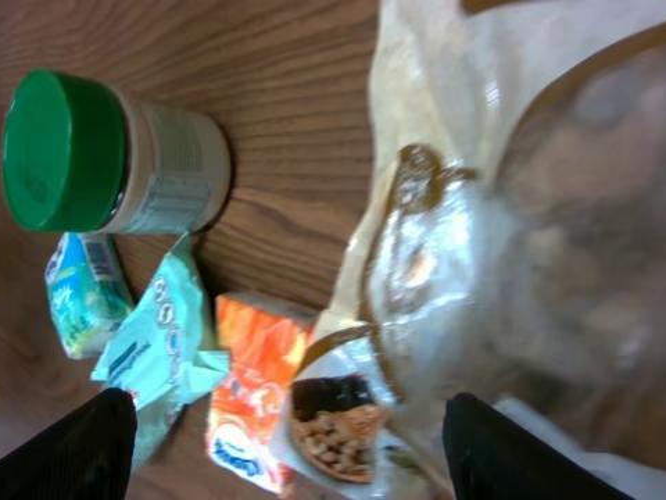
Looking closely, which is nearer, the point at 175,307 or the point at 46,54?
the point at 175,307

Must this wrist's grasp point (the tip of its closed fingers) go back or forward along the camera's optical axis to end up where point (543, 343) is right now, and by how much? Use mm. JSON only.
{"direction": "forward", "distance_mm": 27}

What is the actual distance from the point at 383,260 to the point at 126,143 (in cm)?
11.0

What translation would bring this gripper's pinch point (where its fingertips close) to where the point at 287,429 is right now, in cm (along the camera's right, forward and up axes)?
(-0.8, 7.4, -3.3)

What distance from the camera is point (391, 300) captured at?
163 mm

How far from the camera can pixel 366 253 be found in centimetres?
16.3

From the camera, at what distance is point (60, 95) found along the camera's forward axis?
0.16m

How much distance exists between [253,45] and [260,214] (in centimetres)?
8.4

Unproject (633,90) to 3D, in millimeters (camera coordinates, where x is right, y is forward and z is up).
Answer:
(63, 100, 33)

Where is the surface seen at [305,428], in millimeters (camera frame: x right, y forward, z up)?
(-10, 168, -67)

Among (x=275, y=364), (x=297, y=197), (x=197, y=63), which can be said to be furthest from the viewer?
(x=197, y=63)

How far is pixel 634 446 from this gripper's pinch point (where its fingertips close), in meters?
0.07

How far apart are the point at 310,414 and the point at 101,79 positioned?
10.51 inches

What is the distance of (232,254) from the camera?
227mm

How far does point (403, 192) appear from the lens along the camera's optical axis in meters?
0.16

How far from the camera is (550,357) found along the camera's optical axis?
0.391ft

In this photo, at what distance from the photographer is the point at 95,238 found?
27.4cm

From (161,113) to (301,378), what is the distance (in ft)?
0.42

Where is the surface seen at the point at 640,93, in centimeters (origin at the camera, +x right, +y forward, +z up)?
(6.4, 9.9, 3.3)

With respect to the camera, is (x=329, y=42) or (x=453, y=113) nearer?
(x=453, y=113)

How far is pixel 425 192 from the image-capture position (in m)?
0.15

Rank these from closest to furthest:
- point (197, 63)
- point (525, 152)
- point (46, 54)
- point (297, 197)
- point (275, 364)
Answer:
1. point (525, 152)
2. point (275, 364)
3. point (297, 197)
4. point (197, 63)
5. point (46, 54)

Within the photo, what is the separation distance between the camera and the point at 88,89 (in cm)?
16.7

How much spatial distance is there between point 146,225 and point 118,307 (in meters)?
0.08

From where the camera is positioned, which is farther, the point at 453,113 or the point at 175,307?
the point at 175,307

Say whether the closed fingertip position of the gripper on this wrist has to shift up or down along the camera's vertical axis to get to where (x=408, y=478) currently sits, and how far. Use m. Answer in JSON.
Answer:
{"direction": "down", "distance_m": 0.039}
